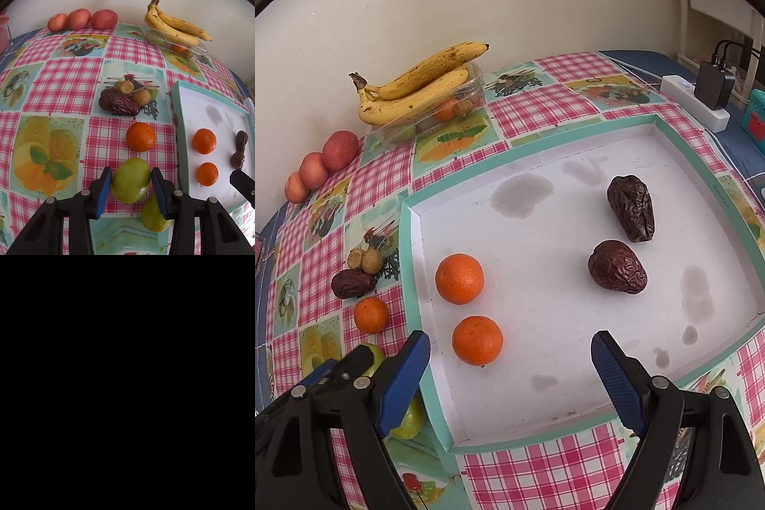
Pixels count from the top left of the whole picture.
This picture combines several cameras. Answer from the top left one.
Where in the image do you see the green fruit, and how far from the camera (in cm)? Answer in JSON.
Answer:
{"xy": [131, 180], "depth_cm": 10.4}

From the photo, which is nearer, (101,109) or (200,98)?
(101,109)

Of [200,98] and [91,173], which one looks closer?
[91,173]

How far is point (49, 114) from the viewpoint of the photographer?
0.484 ft

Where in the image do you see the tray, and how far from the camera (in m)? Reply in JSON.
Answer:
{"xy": [179, 125], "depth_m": 0.159}

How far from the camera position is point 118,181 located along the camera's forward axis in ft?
0.345

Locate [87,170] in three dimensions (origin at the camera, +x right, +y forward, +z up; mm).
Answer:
(-49, 133, -50)

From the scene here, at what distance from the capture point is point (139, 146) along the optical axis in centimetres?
13.2

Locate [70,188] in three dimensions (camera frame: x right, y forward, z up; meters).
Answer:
(-0.070, 0.119, -0.072)

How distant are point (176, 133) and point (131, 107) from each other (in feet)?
0.268

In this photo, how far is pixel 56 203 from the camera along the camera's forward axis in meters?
0.058

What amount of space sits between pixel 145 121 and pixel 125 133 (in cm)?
3.5

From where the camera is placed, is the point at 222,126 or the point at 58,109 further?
the point at 222,126

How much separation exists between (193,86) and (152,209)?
0.207 metres

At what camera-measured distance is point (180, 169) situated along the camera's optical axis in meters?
0.147

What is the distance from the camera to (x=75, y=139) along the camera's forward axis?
144 millimetres

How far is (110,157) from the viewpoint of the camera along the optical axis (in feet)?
0.473

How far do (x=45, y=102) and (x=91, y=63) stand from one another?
106mm

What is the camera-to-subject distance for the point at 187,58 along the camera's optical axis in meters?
0.274
